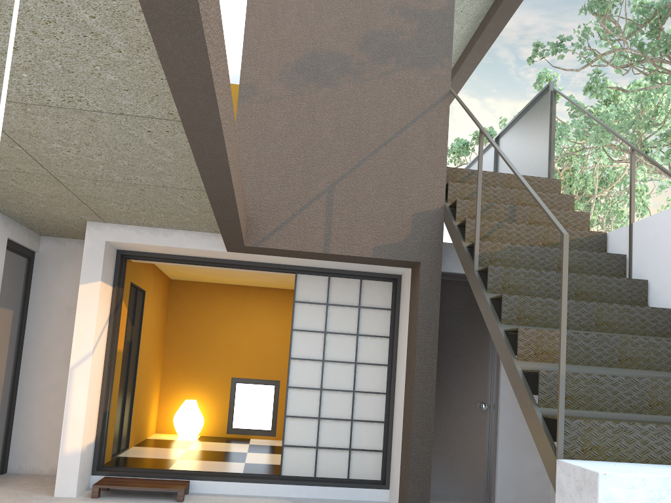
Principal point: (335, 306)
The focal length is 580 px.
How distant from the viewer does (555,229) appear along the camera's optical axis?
4.34 m

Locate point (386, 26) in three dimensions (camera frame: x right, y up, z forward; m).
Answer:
(0.43, 2.35, 4.86)

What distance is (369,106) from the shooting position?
4770mm

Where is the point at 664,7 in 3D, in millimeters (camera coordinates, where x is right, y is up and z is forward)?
(3110, 2827, 5475)

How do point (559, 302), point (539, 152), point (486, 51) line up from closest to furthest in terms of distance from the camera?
1. point (559, 302)
2. point (539, 152)
3. point (486, 51)

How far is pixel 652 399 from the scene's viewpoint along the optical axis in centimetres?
298

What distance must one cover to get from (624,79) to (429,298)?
15.6m

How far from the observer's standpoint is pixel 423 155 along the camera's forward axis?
4783mm

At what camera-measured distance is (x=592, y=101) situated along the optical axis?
1685 cm

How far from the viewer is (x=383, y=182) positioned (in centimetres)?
472

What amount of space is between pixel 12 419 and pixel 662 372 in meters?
5.20

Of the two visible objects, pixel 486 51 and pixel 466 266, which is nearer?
pixel 466 266

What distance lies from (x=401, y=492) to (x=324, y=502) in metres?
0.68

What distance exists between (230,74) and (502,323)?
6.39m

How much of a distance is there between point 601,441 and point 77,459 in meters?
3.78

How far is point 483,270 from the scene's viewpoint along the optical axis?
3888 mm

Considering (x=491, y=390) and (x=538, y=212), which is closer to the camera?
(x=538, y=212)

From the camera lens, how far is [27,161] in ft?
10.9

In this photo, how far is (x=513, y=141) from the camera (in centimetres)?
639

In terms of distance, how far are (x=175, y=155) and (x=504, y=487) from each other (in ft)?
12.3

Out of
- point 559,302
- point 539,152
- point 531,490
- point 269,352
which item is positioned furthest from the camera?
point 269,352

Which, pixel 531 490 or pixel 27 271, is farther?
pixel 27 271

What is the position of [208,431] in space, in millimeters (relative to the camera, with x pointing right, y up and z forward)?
(-1699, -1669, 7711)
